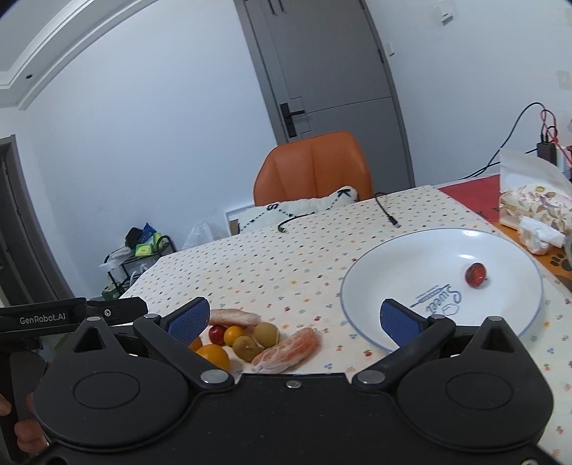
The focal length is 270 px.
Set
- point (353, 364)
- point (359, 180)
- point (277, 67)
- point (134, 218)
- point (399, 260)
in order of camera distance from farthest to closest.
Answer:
point (134, 218) > point (277, 67) > point (359, 180) > point (399, 260) > point (353, 364)

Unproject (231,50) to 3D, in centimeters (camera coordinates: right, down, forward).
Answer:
(-42.3, -126.1, 146.2)

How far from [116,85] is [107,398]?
7.579 feet

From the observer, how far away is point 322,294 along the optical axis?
32.8cm

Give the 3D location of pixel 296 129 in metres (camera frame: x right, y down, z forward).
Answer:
(0.017, -0.708, 1.676)

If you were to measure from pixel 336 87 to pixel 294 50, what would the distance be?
38.4cm

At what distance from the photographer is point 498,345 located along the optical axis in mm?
64

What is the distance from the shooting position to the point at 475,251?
263mm

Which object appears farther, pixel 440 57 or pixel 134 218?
pixel 134 218

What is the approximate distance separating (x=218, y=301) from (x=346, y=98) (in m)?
1.65

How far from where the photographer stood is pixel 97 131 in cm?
160.7

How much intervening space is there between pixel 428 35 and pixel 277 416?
4.801 feet

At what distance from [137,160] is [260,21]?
4.441 feet

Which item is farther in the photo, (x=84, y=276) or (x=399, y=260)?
(x=84, y=276)

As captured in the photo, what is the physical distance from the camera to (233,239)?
617mm

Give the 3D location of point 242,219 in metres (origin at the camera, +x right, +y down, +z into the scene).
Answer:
(-0.202, -0.066, 1.041)

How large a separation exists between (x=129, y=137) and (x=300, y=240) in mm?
1865

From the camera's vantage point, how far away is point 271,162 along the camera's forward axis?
3.501ft

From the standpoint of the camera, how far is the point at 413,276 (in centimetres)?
28.8

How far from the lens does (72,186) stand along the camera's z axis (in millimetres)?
1757

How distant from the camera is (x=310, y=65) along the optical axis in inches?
59.51

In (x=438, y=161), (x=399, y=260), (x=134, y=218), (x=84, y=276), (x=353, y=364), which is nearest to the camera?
(x=353, y=364)
